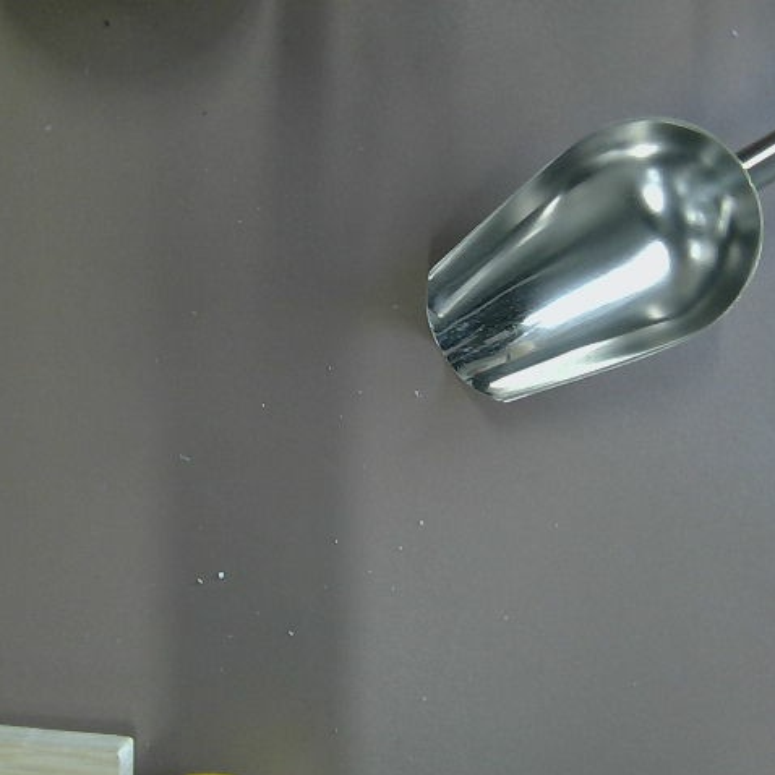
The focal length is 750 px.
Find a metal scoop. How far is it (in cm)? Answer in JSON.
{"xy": [626, 247], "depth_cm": 33.2}
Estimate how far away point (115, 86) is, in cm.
36.5
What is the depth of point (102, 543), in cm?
37.3
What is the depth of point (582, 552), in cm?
36.1
